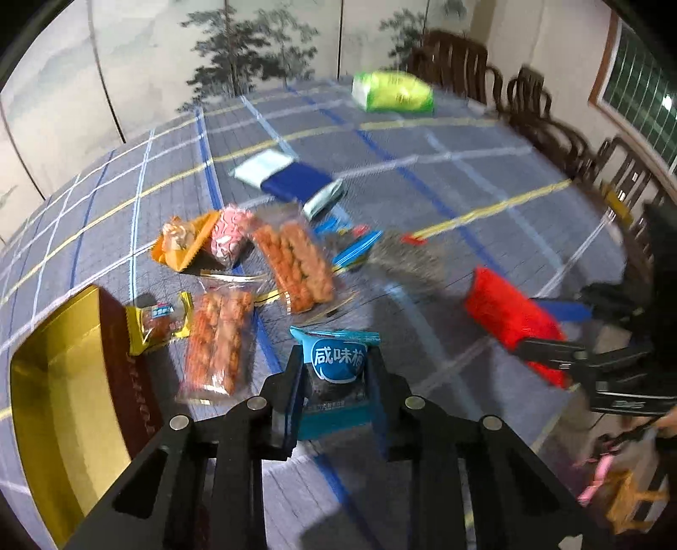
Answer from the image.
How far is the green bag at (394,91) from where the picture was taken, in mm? It's roughly 351 mm from the lens.
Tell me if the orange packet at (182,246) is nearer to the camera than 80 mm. no
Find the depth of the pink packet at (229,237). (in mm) About 190 mm from the camera.
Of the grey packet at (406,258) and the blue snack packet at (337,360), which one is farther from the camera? The grey packet sits farther back.
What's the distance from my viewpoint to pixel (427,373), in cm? About 16.5 cm.
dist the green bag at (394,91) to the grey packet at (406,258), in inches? They're about 14.4 in apart.
